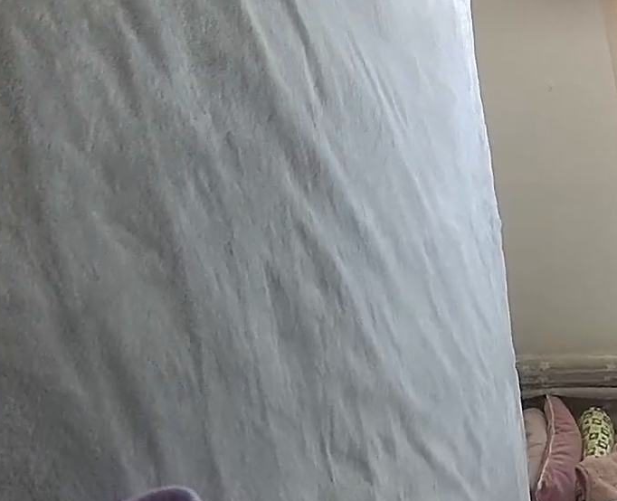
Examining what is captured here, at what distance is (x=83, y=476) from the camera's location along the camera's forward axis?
0.565 ft

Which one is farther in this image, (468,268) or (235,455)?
(468,268)

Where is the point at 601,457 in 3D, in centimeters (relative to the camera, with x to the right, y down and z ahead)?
(87.6, 59.1, 182.1)

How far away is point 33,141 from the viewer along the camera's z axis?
175mm

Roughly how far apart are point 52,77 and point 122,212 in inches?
1.99

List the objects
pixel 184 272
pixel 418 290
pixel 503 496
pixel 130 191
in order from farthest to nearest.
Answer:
pixel 503 496
pixel 418 290
pixel 184 272
pixel 130 191

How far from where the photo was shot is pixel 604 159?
7.504 feet

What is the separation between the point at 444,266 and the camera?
747mm

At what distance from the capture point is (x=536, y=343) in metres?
2.427

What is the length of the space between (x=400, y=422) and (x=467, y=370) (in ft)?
1.116

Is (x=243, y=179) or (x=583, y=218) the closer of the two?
(x=243, y=179)

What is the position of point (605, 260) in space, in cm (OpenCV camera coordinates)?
(107.8, 0.0, 233.0)

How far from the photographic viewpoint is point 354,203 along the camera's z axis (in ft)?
1.486

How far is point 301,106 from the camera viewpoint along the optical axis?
1.234ft

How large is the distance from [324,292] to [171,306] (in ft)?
0.510

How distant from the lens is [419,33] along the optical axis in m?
0.791

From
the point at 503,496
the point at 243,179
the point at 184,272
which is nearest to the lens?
the point at 184,272

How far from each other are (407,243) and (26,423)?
46.2cm

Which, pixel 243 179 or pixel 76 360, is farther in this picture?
pixel 243 179

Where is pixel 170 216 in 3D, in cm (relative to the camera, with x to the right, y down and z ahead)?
(-4.9, -1.3, 24.0)

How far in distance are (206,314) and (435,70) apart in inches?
27.45

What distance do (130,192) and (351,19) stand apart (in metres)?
0.343

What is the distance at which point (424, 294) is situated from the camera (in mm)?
636
